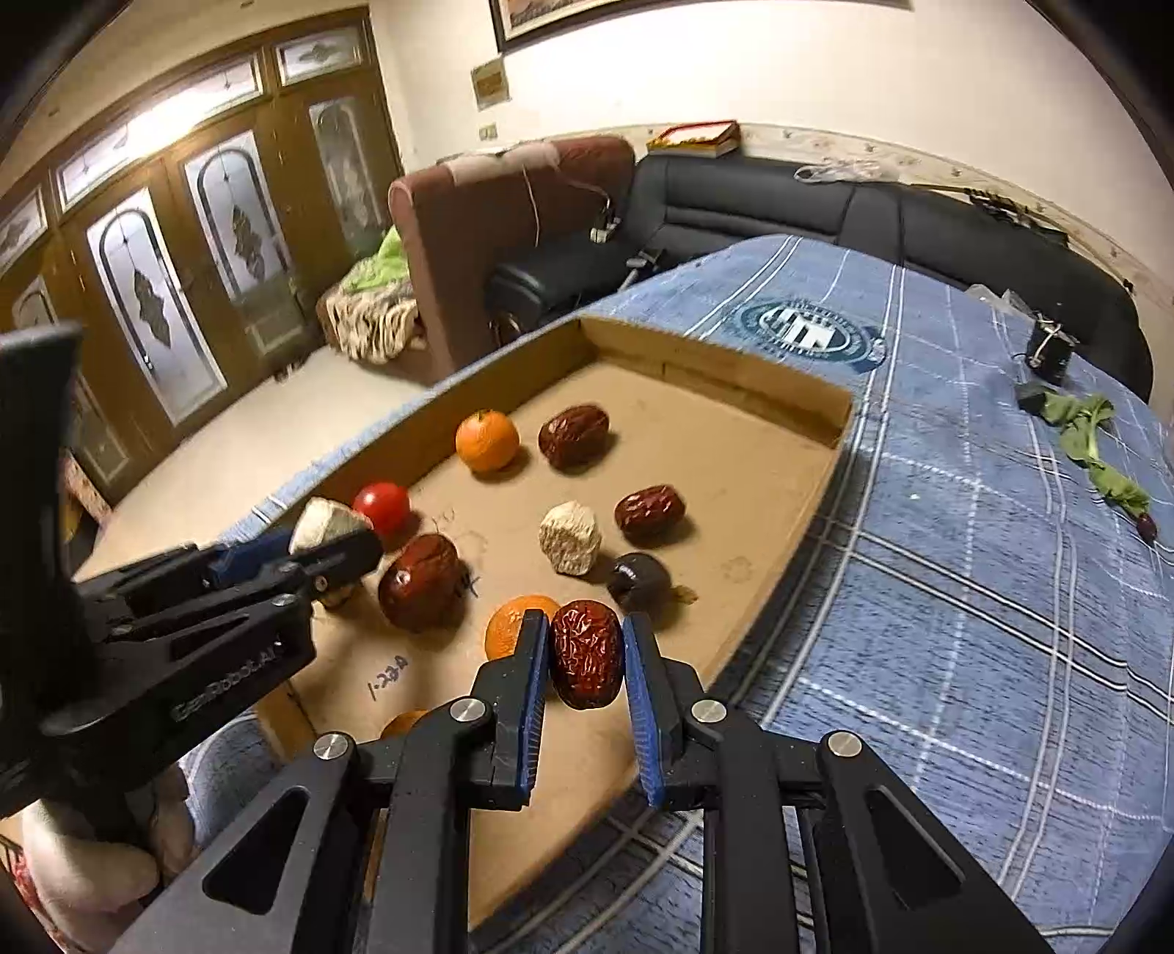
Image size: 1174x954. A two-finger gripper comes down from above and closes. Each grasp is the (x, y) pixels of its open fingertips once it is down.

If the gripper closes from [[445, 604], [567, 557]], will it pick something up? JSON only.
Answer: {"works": false, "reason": "finger_hits_object"}

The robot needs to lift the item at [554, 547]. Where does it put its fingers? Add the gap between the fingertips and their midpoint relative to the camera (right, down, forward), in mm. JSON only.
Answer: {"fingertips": [[542, 584], [598, 515]], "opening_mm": 44, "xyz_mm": [-4, 19, 201]}

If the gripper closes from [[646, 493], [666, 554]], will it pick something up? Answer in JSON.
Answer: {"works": true}

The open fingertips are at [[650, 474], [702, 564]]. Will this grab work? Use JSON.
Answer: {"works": true}

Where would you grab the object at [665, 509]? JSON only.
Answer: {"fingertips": [[646, 480], [697, 557]]}

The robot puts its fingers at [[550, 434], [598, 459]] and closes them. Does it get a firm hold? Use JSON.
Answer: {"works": true}

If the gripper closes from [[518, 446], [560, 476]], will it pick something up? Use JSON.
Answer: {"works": false, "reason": "slips"}

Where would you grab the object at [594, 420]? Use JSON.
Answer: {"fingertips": [[537, 468], [613, 420]]}

